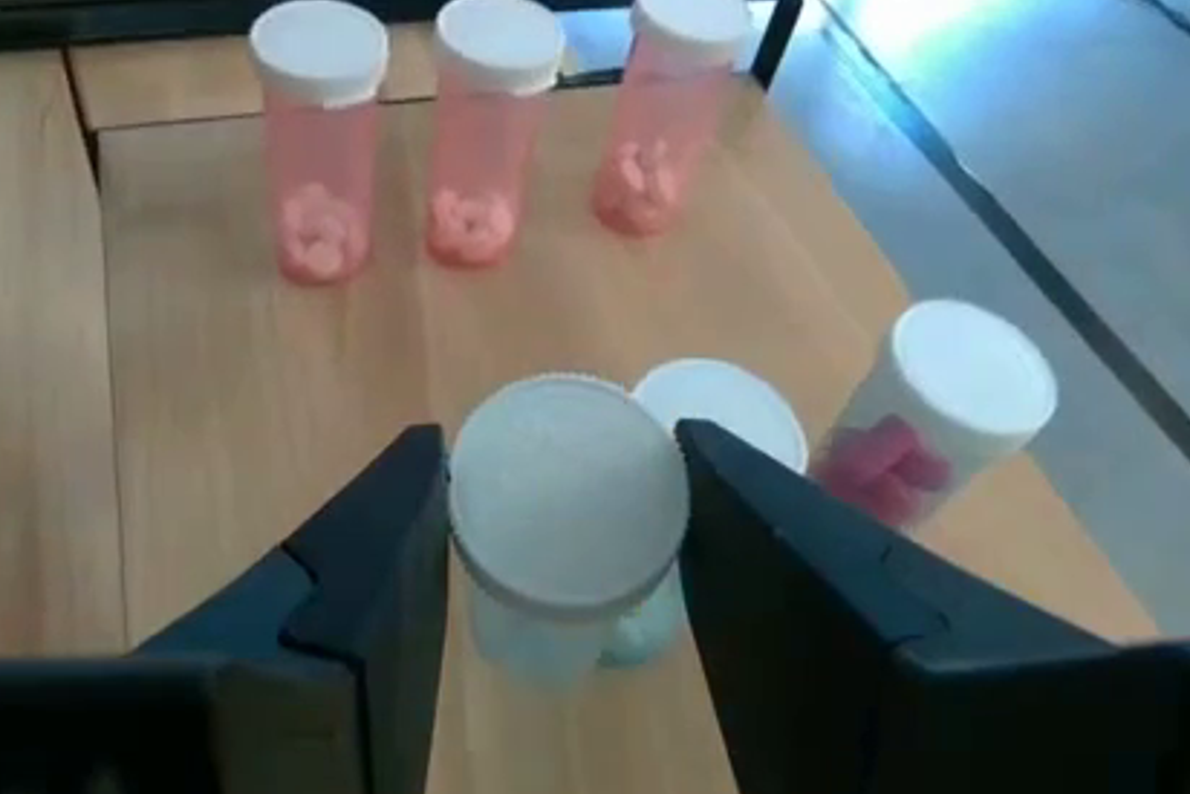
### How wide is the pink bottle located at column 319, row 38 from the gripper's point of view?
2.3cm

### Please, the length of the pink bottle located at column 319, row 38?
6.4cm

